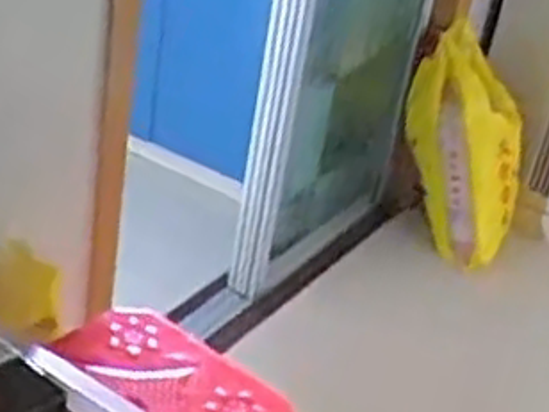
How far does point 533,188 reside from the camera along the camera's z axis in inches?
104.28

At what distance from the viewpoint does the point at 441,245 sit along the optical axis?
8.623ft

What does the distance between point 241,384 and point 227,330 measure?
1132 millimetres

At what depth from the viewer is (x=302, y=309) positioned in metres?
2.63

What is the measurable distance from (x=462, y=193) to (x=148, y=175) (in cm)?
76.8

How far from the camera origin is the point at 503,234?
263.5cm

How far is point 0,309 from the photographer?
139.1 cm

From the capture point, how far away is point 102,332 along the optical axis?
1.25 meters

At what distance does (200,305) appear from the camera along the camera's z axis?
2.24 metres

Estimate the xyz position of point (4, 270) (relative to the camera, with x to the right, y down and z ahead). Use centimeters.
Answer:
(-35.1, 8.4, 139.0)

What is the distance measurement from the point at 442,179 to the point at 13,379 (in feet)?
5.80

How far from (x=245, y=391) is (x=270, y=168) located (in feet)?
3.47

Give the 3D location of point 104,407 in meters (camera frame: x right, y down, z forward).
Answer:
(-0.143, 0.170, 0.907)

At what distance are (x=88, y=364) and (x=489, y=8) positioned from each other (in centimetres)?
149.6

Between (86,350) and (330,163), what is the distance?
1114mm

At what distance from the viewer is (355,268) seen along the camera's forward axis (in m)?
2.60

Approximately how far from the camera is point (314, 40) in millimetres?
1988

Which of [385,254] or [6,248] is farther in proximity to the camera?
[385,254]

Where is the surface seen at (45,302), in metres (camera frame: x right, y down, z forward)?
(-0.301, 0.128, 1.414)
